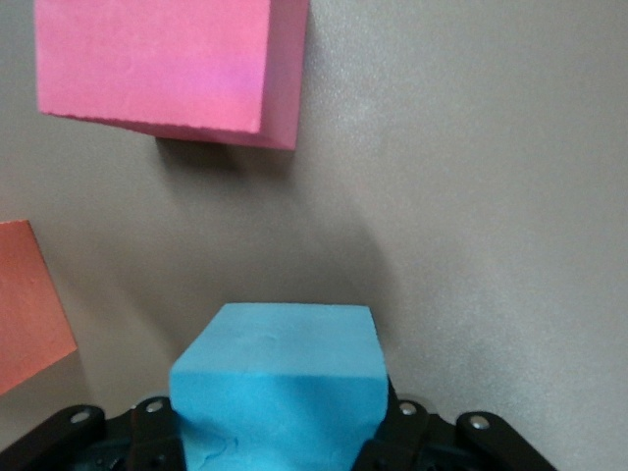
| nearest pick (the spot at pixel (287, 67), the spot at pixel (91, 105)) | the spot at pixel (91, 105) |
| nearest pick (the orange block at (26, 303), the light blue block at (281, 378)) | the light blue block |
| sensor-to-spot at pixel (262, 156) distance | 15cm |
